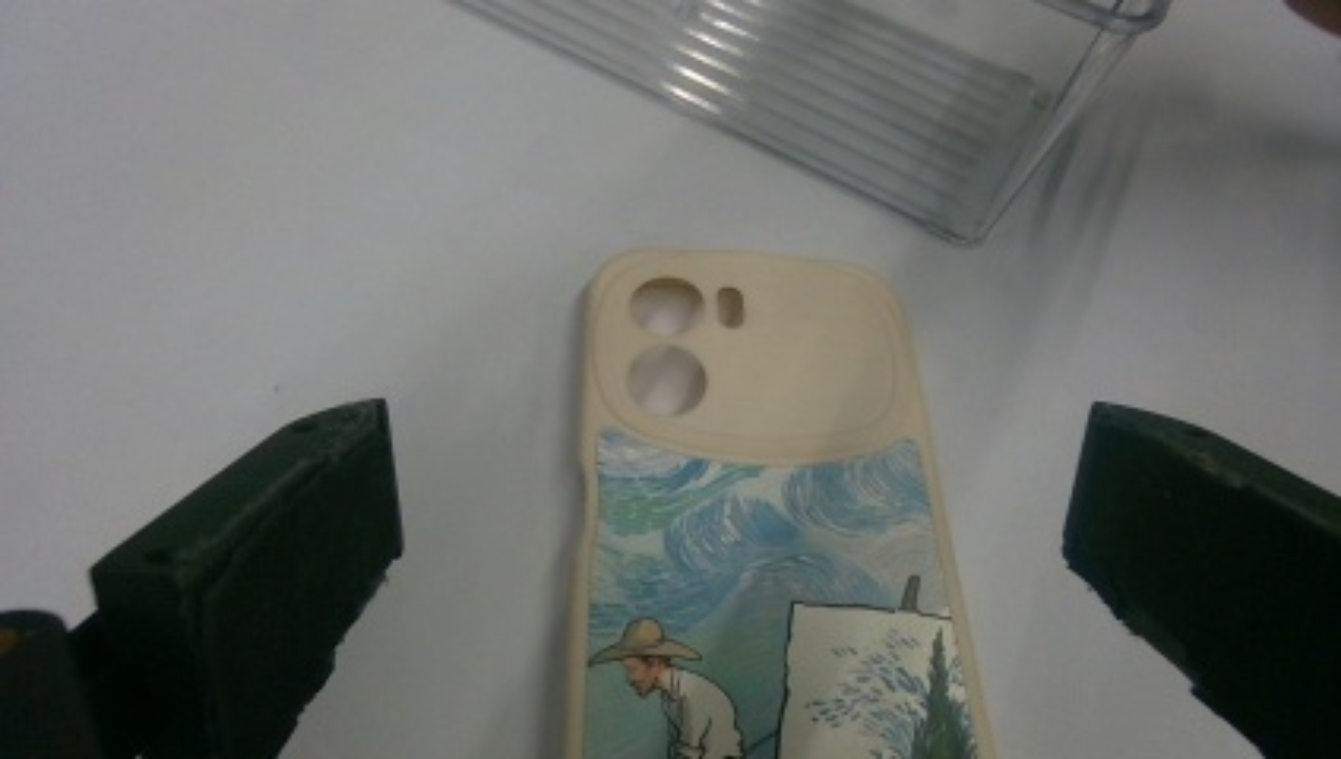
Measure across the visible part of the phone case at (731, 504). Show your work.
Actual size ≈ 7.8 cm
Opposite edges: (586, 504), (944, 504)
Size in pixels = 944 - 586 = 358 px
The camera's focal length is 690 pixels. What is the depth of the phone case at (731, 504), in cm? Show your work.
Distance = focal length × actual size / size in pixels = 690 × 7.8 / 358 = 15.0 cm
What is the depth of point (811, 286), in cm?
17.7
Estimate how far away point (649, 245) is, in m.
0.19
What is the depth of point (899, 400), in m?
0.16
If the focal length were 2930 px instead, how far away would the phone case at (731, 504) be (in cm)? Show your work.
Distance = focal length × actual size / size in pixels = 2930 × 7.8 / 358 = 63.8 cm
